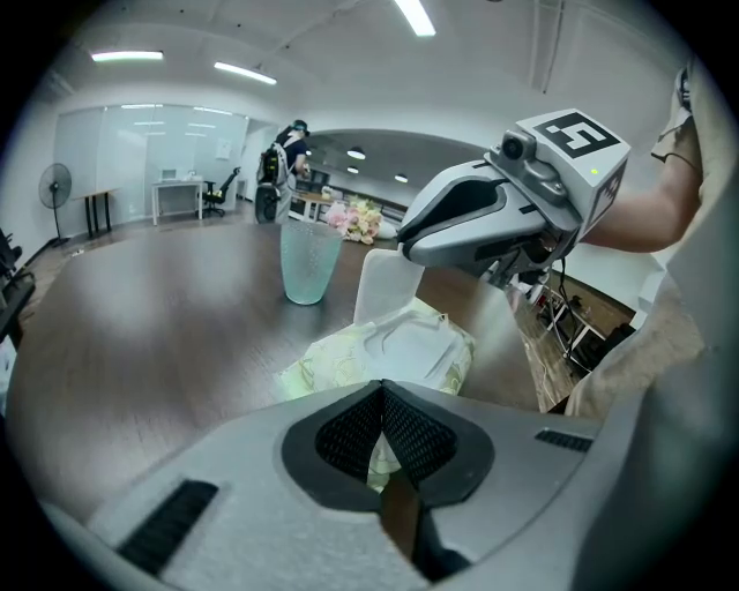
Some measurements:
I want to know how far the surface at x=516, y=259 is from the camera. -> Roughly 15.1 cm from the viewpoint.
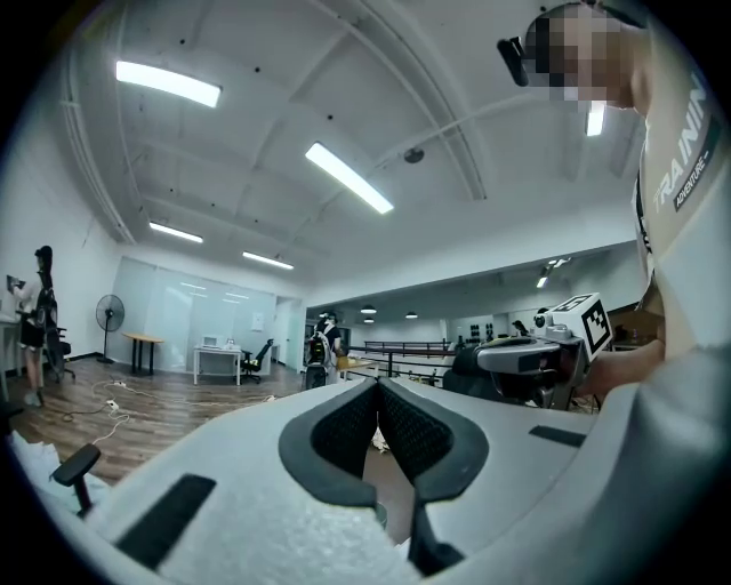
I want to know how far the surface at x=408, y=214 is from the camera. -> Roughly 334.8 cm from the viewpoint.
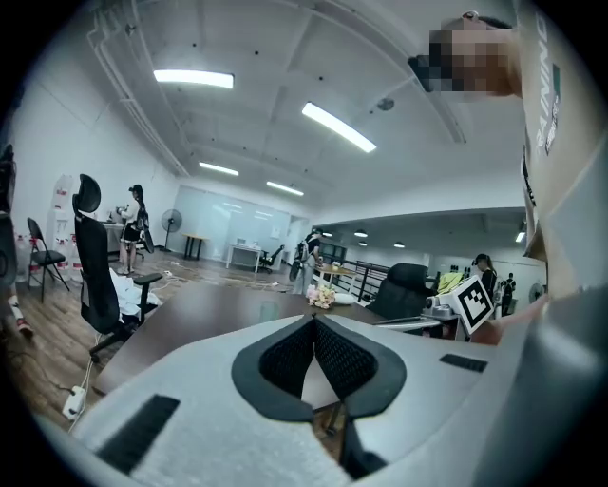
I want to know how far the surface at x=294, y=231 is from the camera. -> Roughly 615.6 cm from the viewpoint.
